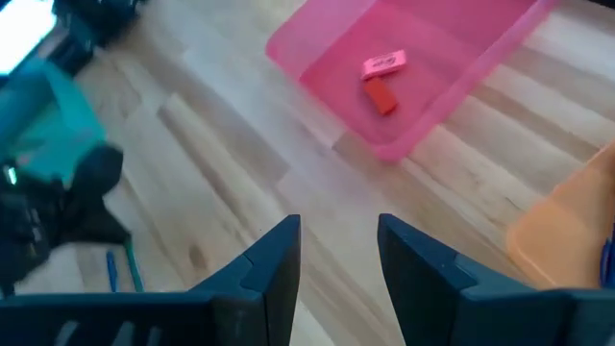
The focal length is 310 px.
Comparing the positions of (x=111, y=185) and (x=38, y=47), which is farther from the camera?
(x=38, y=47)

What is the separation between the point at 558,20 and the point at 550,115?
106 millimetres

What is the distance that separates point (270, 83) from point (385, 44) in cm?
15.0

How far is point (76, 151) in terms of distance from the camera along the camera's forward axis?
0.454 meters

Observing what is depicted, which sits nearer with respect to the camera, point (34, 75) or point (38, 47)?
point (34, 75)

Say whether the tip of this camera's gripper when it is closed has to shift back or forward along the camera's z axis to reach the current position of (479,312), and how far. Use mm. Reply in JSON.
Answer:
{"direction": "back", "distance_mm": 55}

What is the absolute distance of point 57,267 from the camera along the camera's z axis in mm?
425

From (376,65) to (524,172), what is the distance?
184 millimetres

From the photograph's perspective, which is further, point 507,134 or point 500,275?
point 507,134

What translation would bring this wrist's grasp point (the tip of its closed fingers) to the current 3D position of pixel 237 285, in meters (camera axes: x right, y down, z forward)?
(-0.025, 0.003, -0.049)

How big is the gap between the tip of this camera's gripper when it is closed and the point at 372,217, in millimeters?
209

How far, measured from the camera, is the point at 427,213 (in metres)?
0.296

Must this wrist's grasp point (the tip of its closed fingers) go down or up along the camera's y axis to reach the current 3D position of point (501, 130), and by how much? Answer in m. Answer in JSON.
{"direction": "up", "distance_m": 0.060}

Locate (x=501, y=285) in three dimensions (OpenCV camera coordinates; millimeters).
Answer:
(37, 22, 61)

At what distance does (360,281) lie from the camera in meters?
0.296

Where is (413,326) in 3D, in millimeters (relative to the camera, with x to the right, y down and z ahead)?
(25, 39, 79)

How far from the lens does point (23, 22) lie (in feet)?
2.163

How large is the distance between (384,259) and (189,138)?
0.382 metres

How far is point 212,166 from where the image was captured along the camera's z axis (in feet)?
1.291

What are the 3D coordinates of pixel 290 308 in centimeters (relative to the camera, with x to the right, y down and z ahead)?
(-0.6, 3.7, 8.6)

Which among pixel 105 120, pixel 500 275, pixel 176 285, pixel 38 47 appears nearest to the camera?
pixel 500 275

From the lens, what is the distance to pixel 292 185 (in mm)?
350

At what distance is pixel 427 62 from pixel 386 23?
0.251 feet

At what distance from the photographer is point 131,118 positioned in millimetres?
473

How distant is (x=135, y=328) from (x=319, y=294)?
28.7 cm

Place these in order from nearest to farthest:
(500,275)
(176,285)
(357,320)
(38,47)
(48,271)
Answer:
1. (500,275)
2. (357,320)
3. (176,285)
4. (48,271)
5. (38,47)

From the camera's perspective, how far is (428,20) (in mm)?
358
